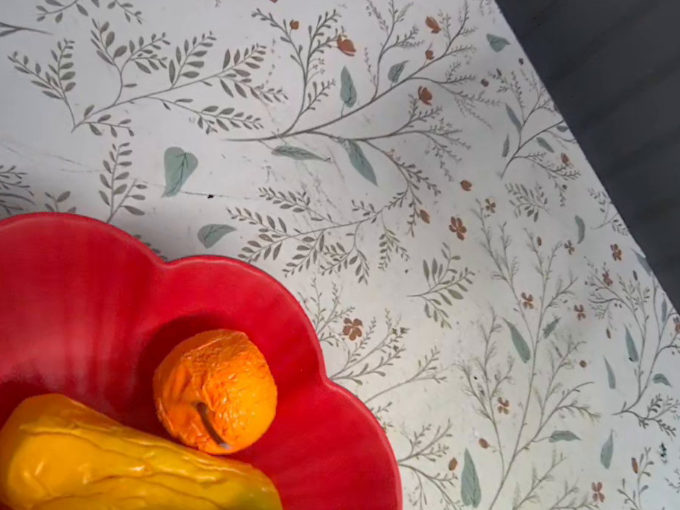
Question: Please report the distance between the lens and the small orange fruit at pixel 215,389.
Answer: Approx. 20.3 cm.

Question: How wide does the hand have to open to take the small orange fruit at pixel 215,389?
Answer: Approx. 4.8 cm.

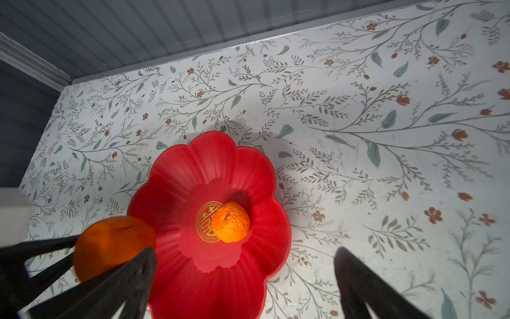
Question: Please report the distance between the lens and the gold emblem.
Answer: Approx. 29.8 cm.

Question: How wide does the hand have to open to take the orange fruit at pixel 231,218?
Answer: Approx. 5.0 cm.

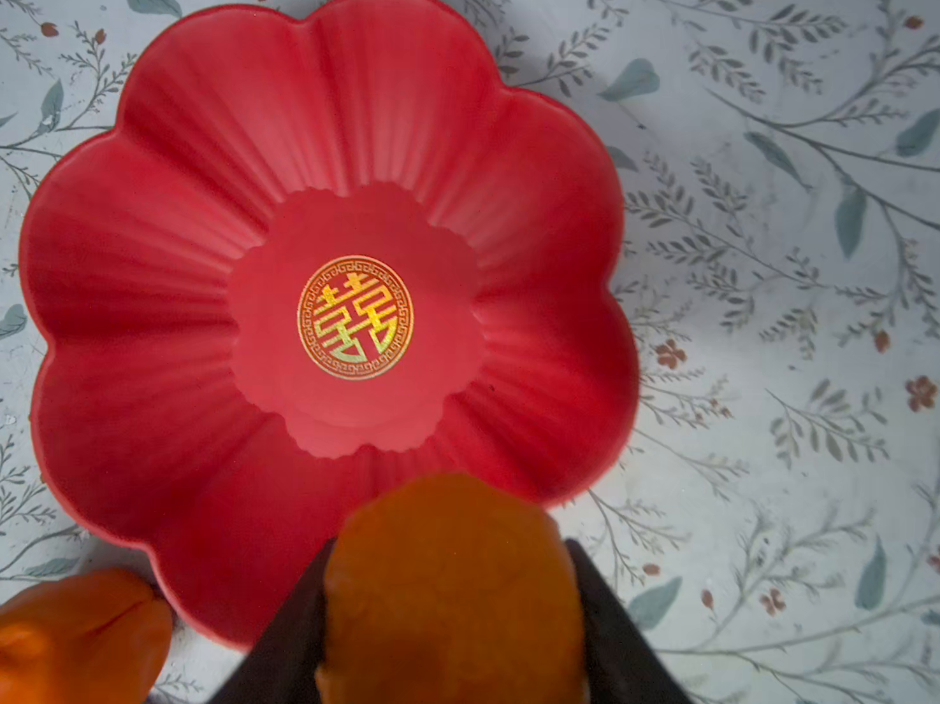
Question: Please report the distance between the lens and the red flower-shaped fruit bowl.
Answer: Approx. 22.1 cm.

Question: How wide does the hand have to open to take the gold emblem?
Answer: Approx. 5.9 cm.

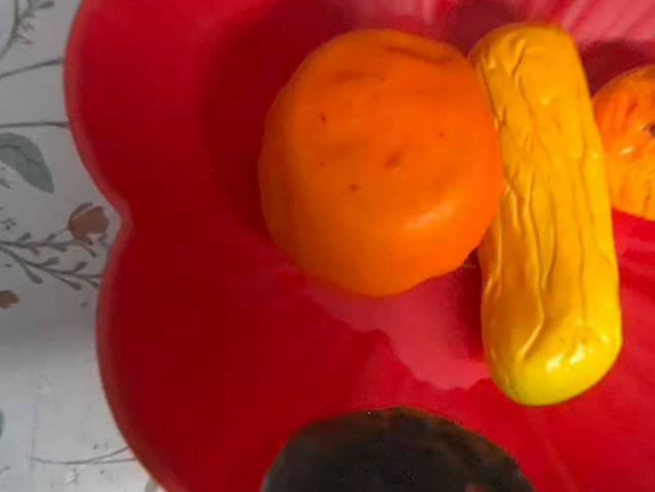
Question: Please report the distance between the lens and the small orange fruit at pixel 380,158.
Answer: Approx. 17.2 cm.

